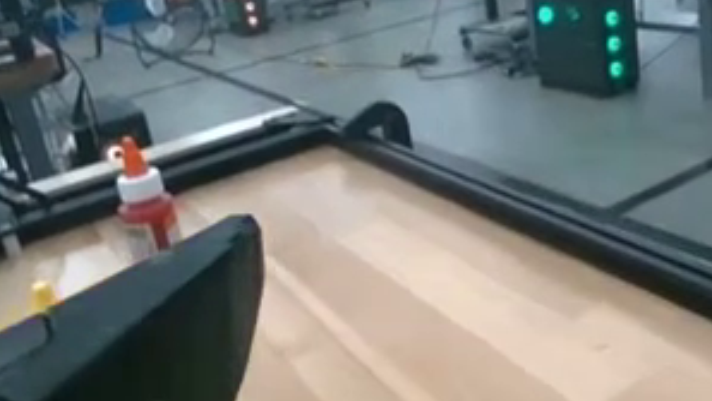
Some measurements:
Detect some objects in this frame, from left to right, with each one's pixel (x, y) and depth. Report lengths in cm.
1. white bottle cap: [145, 188]; 50.8 cm
2. red glue bottle: [147, 212]; 50.9 cm

